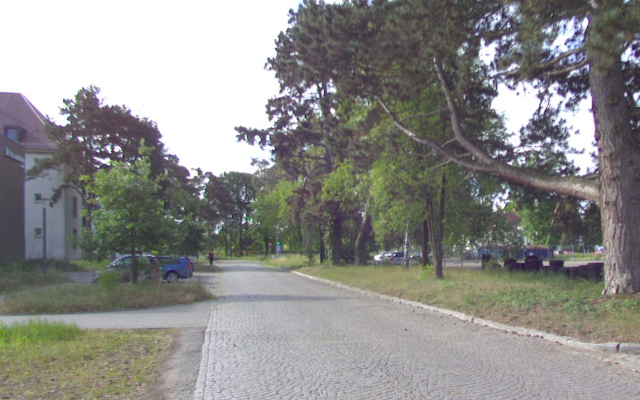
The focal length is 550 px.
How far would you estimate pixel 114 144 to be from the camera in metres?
64.0

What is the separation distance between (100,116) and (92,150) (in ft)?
10.6

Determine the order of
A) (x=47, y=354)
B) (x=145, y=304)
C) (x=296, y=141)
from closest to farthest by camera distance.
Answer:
(x=47, y=354) → (x=145, y=304) → (x=296, y=141)

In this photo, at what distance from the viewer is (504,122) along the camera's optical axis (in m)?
22.9

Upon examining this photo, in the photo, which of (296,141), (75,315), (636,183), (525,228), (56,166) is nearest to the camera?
(636,183)

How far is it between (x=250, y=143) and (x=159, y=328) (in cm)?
2967

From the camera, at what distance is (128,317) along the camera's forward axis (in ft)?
43.8

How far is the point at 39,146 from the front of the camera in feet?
200

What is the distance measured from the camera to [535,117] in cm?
1857

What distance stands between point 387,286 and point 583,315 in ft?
36.1

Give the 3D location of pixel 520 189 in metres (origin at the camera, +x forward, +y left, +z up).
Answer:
(20.21, -7.58, 0.41)

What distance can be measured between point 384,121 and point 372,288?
20.4 feet

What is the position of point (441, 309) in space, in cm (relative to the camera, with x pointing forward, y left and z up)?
(1364, -307, -271)

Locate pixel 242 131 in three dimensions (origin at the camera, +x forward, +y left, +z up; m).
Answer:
(38.17, 4.95, 4.40)

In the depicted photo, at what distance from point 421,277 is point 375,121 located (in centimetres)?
684

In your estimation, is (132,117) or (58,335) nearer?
(58,335)

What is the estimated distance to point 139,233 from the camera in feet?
67.3

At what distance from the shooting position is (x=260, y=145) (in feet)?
125

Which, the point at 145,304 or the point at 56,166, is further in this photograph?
the point at 56,166

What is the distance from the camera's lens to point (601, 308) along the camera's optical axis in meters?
9.63

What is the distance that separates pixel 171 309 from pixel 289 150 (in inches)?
1020

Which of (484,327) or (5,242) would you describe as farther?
(5,242)

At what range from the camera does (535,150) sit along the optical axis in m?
18.5
